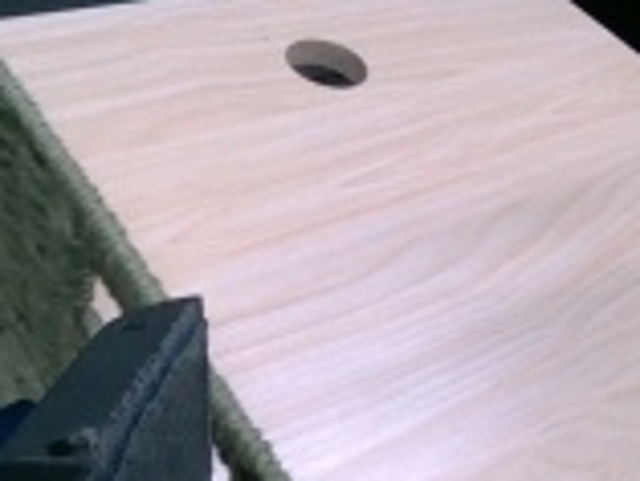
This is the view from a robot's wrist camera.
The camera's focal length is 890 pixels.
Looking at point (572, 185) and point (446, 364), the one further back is point (572, 185).
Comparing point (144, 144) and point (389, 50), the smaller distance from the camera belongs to point (144, 144).
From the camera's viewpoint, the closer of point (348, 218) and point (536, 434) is point (536, 434).
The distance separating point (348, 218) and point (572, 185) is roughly 14.9 cm.
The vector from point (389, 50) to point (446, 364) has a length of 25.0 cm.
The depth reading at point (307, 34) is 55.5 cm.
